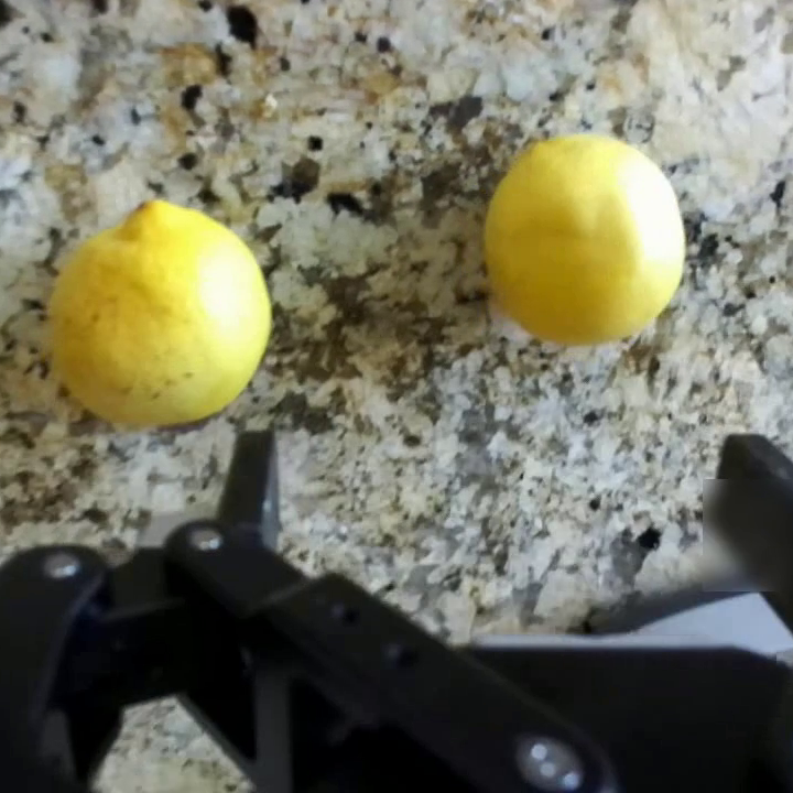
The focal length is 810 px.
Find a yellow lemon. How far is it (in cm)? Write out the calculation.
Pixel: (161, 306)
Opposite edges: (79, 400), (239, 239)
Apparent size = sqrt((239 - 79)^2 + (400 - 239)^2) = 227 px
Real size ≈ 6.5 cm
Depth = focal length * real size / apparent size = 810 * 6.5 / 227 = 23.2 cm
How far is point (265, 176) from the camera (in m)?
0.26
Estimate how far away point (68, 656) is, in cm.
9.3
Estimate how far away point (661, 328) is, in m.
0.29
